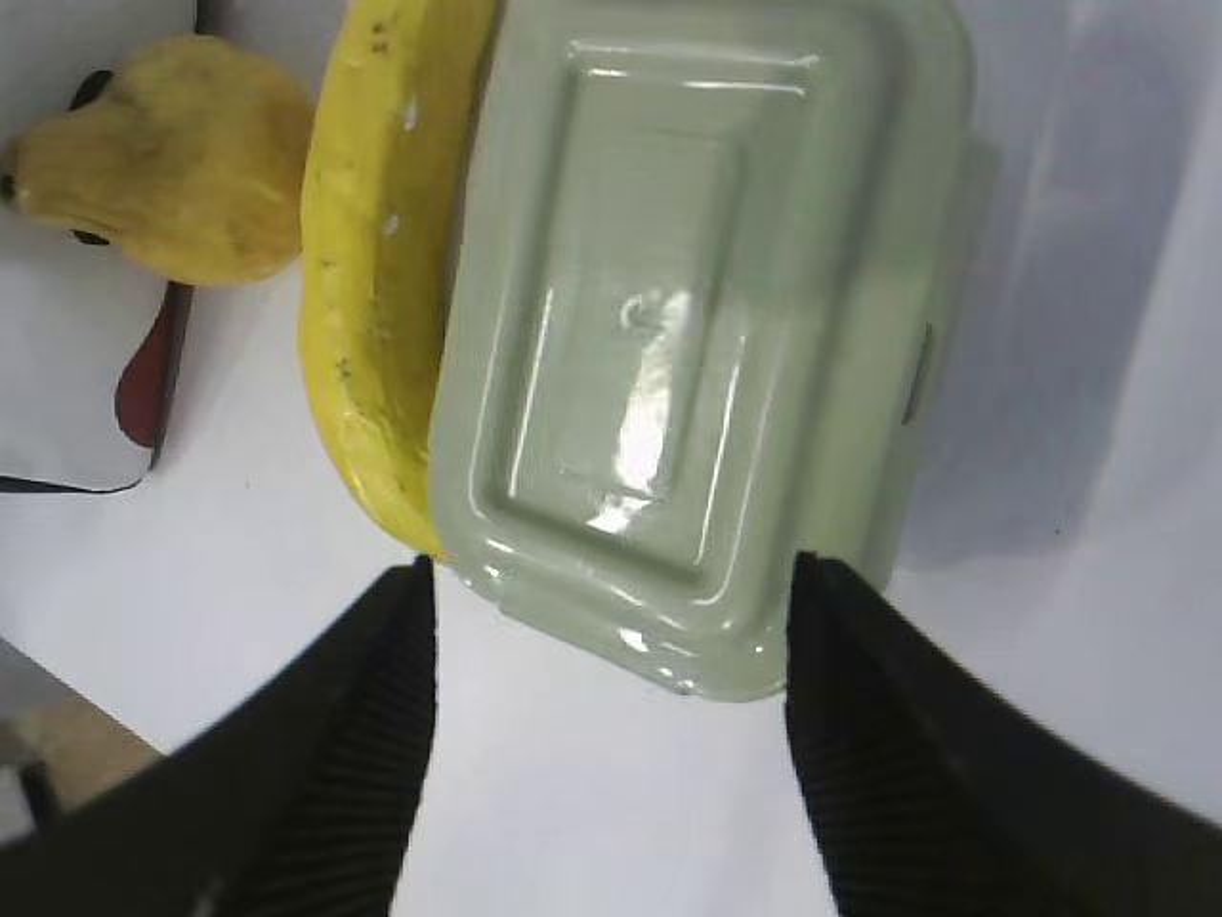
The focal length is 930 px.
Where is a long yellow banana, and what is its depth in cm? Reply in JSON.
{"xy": [396, 109], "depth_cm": 24.9}
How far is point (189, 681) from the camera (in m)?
0.362
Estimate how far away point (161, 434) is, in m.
0.356
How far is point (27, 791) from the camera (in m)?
1.452
